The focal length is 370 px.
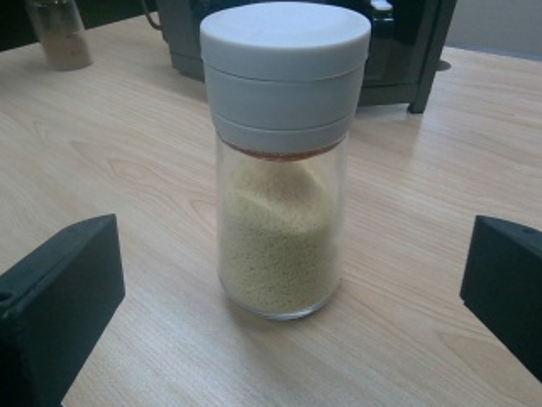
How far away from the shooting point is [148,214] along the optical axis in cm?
30.9

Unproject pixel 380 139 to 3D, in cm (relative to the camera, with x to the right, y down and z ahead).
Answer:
(11.9, -6.9, 40.6)

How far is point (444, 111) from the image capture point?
0.46 m

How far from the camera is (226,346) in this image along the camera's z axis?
217 mm

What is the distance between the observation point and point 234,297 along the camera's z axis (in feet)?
0.75

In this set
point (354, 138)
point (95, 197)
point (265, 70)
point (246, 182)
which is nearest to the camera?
point (265, 70)

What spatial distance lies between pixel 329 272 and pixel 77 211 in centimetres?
22.5

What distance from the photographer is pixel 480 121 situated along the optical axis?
44.1 cm

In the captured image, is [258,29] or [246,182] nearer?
[258,29]

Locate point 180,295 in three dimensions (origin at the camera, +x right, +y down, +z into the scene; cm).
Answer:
(-6.1, 6.2, 24.5)

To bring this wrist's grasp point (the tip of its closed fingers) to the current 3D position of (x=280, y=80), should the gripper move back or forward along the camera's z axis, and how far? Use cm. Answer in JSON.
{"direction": "forward", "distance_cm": 2.1}

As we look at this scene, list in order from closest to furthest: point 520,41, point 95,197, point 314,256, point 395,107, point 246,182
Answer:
point 246,182, point 314,256, point 95,197, point 395,107, point 520,41

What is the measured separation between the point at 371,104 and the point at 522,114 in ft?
0.61

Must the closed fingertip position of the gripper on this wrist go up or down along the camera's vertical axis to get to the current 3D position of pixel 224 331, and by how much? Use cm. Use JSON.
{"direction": "down", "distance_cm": 7.2}

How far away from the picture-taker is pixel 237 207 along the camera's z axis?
0.18 m

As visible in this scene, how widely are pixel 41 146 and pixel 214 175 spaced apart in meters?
0.21

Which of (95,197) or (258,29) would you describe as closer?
(258,29)

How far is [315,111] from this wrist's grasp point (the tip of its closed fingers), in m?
0.05

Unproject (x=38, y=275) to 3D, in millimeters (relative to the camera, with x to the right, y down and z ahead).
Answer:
(-42, 13, 64)

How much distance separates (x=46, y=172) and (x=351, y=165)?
30.3 cm

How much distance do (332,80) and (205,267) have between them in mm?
173

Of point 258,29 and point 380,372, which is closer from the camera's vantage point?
point 258,29

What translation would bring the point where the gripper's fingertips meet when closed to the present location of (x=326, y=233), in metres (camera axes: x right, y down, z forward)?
(0.024, 0.009, 0.082)

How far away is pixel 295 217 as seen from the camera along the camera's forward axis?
0.590 ft

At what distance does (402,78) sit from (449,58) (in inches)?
10.66

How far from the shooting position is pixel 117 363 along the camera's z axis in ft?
0.68

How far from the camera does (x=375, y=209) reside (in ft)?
1.03
